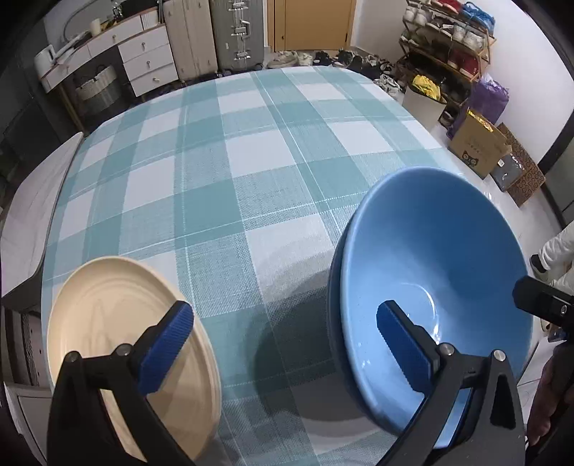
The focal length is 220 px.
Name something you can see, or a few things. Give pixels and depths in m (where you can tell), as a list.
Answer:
- bin (423, 96): 0.743 m
- cardboard box (477, 143)
- grey bench (32, 193)
- checked table (250, 150): 0.263 m
- shoe rack (448, 39)
- cream plate (118, 322): 0.150 m

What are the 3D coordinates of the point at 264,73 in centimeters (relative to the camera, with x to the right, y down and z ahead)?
(-4.6, -36.3, 38.5)

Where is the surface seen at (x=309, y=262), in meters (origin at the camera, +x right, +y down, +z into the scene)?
(0.023, 0.022, 0.198)

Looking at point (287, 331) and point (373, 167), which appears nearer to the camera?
point (287, 331)

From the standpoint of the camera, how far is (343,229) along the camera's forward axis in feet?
0.700

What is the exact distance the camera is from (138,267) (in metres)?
0.148

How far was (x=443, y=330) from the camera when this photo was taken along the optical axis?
0.142m

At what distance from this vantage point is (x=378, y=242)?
5.46 inches

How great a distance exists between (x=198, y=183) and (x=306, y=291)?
0.559 feet

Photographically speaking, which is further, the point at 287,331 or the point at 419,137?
the point at 419,137

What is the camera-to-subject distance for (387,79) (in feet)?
3.546

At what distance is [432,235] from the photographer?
14.8cm

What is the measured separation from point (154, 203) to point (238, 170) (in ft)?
0.359

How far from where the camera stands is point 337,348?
76 mm

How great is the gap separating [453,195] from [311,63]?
174.7 cm

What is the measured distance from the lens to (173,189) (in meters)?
0.235

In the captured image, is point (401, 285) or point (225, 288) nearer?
point (401, 285)

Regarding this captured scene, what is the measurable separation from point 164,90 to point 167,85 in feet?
0.156
